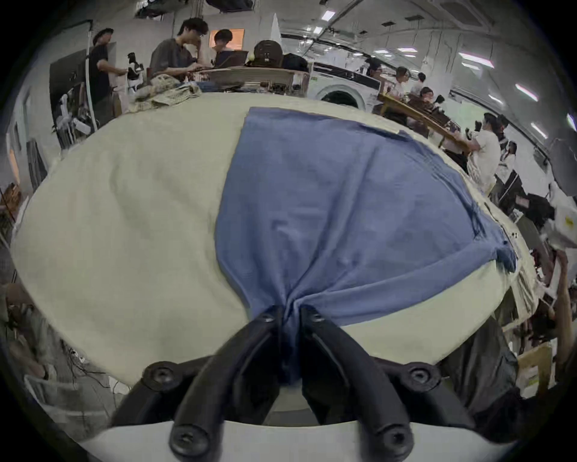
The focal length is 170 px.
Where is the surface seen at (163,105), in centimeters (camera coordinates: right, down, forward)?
(-48.4, -48.9, 42.2)

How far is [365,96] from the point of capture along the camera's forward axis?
1.023 m

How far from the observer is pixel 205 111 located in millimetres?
352

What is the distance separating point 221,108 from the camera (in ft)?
1.250

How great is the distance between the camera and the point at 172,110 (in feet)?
1.208

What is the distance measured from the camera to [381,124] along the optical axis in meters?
0.603

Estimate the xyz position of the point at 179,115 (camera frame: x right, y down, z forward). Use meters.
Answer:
(-0.296, -0.316, 0.331)

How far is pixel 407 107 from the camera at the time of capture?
0.996 meters

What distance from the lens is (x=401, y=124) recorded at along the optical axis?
1.610 m

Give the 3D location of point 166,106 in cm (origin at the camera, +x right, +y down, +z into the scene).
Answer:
(-46.3, -47.5, 42.3)

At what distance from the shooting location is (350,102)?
43.37 inches

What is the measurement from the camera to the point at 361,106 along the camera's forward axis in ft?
3.613
